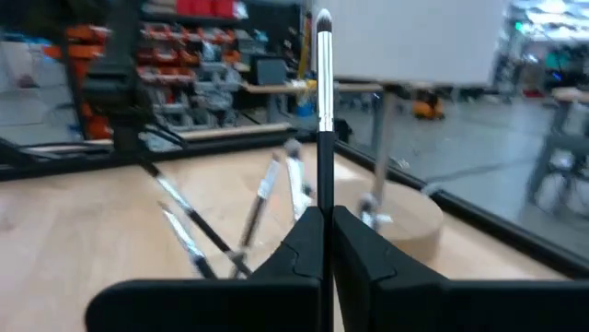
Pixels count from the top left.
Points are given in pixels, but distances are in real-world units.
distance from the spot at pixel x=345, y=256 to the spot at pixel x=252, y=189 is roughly 0.36 m
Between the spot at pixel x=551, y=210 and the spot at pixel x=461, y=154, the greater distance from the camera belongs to the spot at pixel x=461, y=154.
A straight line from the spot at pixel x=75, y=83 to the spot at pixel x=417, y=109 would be 3.99 m long.
